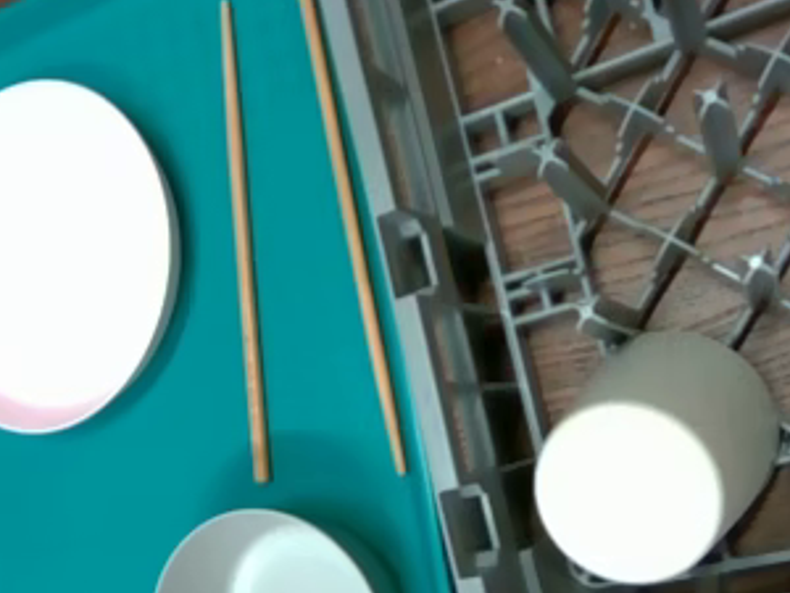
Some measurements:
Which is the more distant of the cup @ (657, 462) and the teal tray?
teal tray

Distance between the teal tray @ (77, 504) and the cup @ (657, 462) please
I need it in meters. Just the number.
0.346

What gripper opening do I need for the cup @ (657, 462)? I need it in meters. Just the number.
0.056

